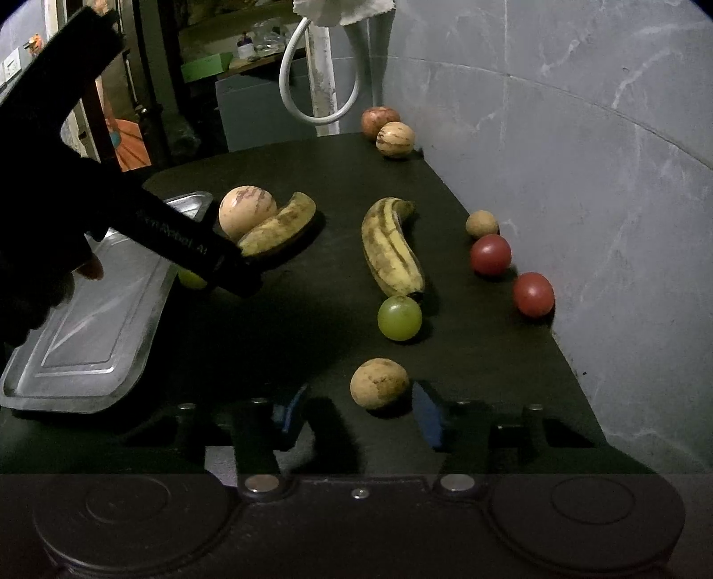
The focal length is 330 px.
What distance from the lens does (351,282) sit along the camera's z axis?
0.243 metres

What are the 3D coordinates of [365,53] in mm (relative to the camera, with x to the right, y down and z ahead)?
(12, -582, 601)

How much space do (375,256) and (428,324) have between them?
58mm

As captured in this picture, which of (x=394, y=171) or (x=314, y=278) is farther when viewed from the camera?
(x=394, y=171)

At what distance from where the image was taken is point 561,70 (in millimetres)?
127

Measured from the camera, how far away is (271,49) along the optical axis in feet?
4.782

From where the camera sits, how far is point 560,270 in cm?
18.3

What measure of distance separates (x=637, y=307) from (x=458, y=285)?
0.433 ft

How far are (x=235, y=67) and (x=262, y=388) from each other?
6.667 feet

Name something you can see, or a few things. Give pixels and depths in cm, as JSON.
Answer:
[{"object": "small brown fruit", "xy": [481, 224], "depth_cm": 25.5}]

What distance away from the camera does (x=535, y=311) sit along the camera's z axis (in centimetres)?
19.2

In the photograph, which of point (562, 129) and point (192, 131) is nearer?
point (562, 129)

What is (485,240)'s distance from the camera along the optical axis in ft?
0.738

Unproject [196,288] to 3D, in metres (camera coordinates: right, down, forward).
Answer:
(-0.133, -0.016, 0.248)

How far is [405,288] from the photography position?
7.82 inches

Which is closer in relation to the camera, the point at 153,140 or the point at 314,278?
the point at 314,278

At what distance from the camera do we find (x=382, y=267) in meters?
0.214

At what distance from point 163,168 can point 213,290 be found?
4.988 feet
